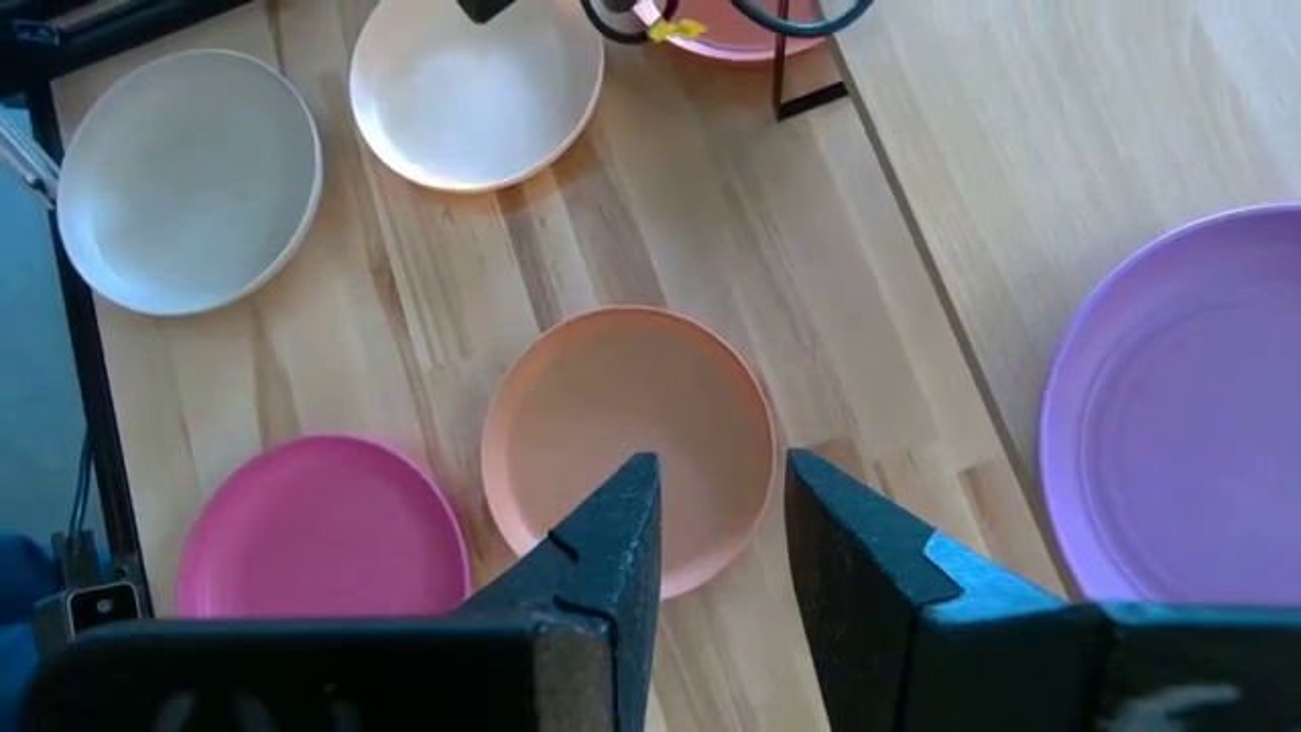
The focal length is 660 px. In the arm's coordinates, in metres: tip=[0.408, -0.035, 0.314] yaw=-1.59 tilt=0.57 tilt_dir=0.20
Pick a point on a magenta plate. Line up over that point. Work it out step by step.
Magenta plate: at (322, 539)
Spot straight below the gripper: (745, 493)
Error right in the picture ≈ -0.284 m
Error up in the picture ≈ -0.032 m
Picture right, in the arm's axes = (cos(yaw), sin(yaw)) = (cos(-1.59), sin(-1.59)) = (-0.019, -1.000)
Picture up, in the arm's axes = (-sin(yaw), cos(yaw)) = (1.000, -0.019)
Move = error right × picture right + error up × picture up = -0.284 × (-0.019, -1.000) + (-0.032) × (1.000, -0.019) = (-0.027, 0.285) m
Goal = tip + move = (0.408, -0.035) + (-0.027, 0.285) = (0.381, 0.250) m
Distance to move = √((-0.027)² + 0.285²) = 0.286 m
Lined up already (within 0.02 m)? 0.286 ≥ 0.02, so no
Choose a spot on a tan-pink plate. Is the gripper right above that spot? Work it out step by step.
Tan-pink plate: at (631, 385)
Spot straight below the gripper: (745, 493)
Error right in the picture ≈ -0.074 m
Error up in the picture ≈ 0.071 m
Picture right, in the arm's axes = (cos(yaw), sin(yaw)) = (cos(-1.59), sin(-1.59)) = (-0.019, -1.000)
Picture up, in the arm's axes = (-sin(yaw), cos(yaw)) = (1.000, -0.019)
Move = error right × picture right + error up × picture up = -0.074 × (-0.019, -1.000) + 0.071 × (1.000, -0.019) = (0.072, 0.073) m
Goal = tip + move = (0.408, -0.035) + (0.072, 0.073) = (0.480, 0.038) m
Distance to move = √(0.072² + 0.073²) = 0.103 m
Lined up (within 0.02 m)? 0.103 ≥ 0.02, so no
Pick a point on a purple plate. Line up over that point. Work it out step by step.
Purple plate: at (1171, 395)
Spot straight below the gripper: (745, 493)
Error right in the picture ≈ 0.172 m
Error up in the picture ≈ 0.038 m
Picture right, in the arm's axes = (cos(yaw), sin(yaw)) = (cos(-1.59), sin(-1.59)) = (-0.019, -1.000)
Picture up, in the arm's axes = (-sin(yaw), cos(yaw)) = (1.000, -0.019)
Move = error right × picture right + error up × picture up = 0.172 × (-0.019, -1.000) + 0.038 × (1.000, -0.019) = (0.035, -0.173) m
Goal = tip + move = (0.408, -0.035) + (0.035, -0.173) = (0.443, -0.208) m
Distance to move = √(0.035² + (-0.173)²) = 0.177 m
Lined up already (within 0.02 m)? 0.177 ≥ 0.02, so no
